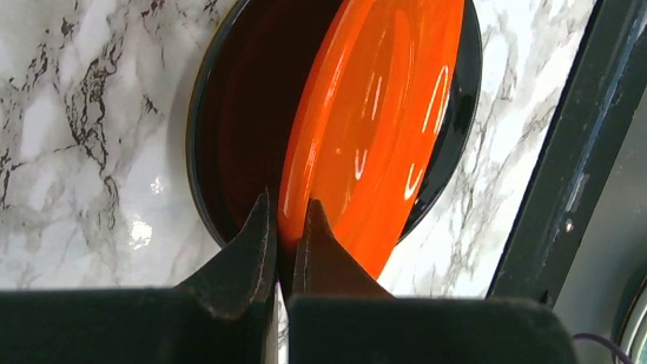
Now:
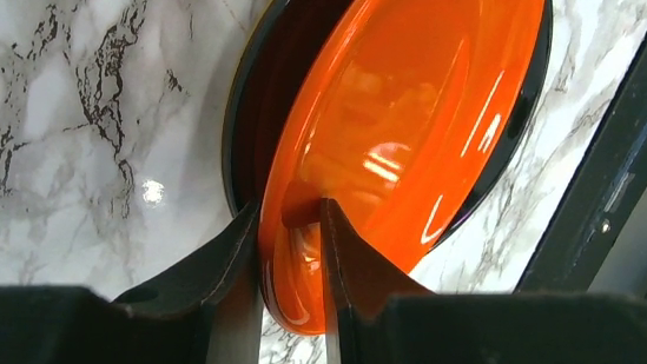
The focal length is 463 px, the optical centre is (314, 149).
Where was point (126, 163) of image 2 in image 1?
[111, 178]
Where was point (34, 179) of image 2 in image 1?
[30, 196]
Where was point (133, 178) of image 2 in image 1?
[118, 192]
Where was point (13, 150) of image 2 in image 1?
[11, 170]
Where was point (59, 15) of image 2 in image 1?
[49, 52]
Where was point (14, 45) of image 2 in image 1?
[11, 79]
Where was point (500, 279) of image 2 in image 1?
[472, 281]
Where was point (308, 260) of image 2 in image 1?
hidden
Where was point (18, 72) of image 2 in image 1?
[14, 102]
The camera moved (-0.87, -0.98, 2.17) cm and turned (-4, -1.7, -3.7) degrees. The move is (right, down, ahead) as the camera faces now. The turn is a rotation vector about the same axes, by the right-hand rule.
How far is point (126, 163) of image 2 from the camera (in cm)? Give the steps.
Match in image 1: (111, 178)
Lens distortion: small
With the camera's turn undone = (111, 178) rotated by (4, 1.7, 3.7) degrees = (127, 133)
Disparity in y = 133 - 163 = -30 px
Pixels from centre = 133 - 149 = -16 px
Depth = (focal length * move down - pixels from centre * move ahead) / disparity = (463 * (-0.98) - (-16) * 2.17) / (-30) = (-453.74 - (-34.72)) / (-30) = -419.02 / (-30) = 14.0 cm
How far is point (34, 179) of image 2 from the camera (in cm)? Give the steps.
Match in image 1: (30, 196)
Lens distortion: small
With the camera's turn undone = (30, 196) rotated by (4, 1.7, 3.7) degrees = (48, 145)
Disparity in y = 145 - 179 = -34 px
Pixels from centre = 145 - 149 = -4 px
Depth = (focal length * move down - pixels from centre * move ahead) / disparity = (463 * (-0.98) - (-4) * 2.17) / (-34) = (-453.74 - (-8.68)) / (-34) = -445.06 / (-34) = 13.1 cm
